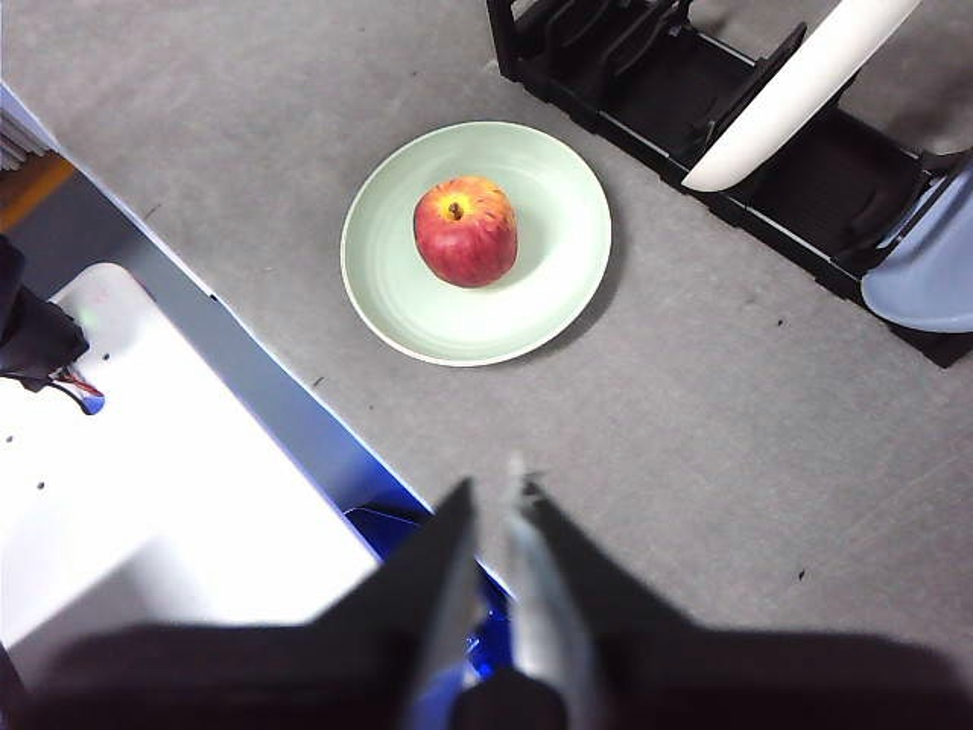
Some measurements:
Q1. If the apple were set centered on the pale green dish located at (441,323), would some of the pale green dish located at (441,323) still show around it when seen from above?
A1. yes

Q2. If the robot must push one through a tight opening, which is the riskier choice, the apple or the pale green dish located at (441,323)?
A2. the pale green dish

